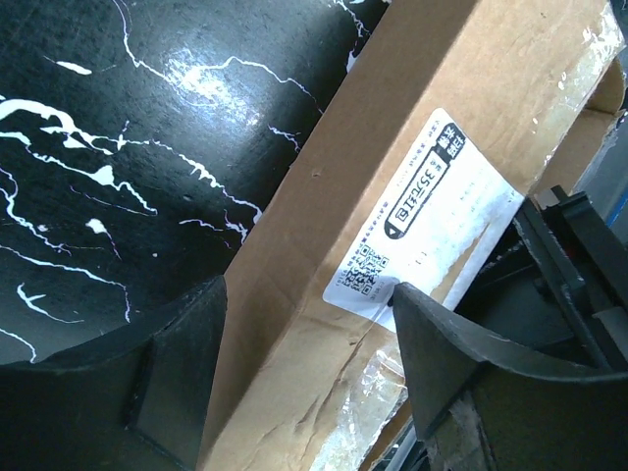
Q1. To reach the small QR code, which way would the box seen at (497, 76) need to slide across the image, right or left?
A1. left

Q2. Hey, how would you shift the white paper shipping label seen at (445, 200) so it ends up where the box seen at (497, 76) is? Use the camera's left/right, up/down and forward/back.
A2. right: 17 mm, then up: 43 mm, then back: 4 mm

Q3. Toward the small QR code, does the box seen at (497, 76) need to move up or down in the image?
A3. down

